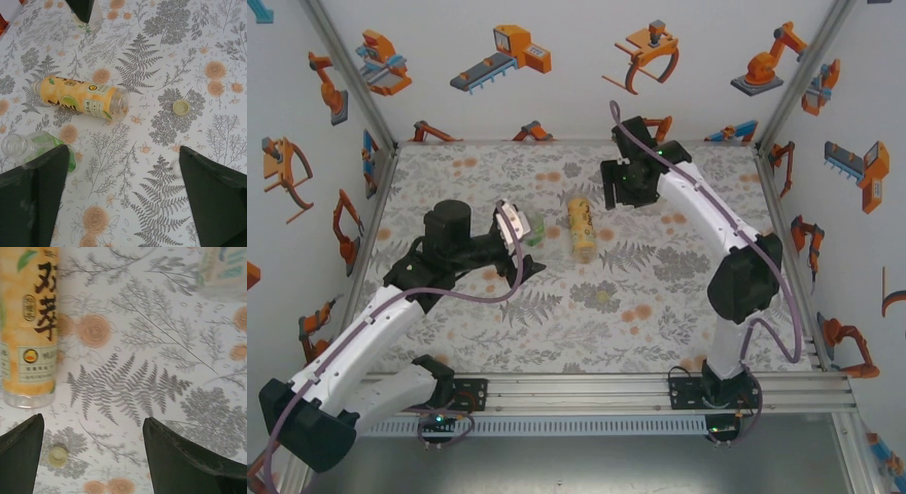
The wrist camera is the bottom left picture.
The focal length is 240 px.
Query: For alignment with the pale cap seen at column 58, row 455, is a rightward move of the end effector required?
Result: no
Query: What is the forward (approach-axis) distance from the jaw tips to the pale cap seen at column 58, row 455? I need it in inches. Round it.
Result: 3 inches
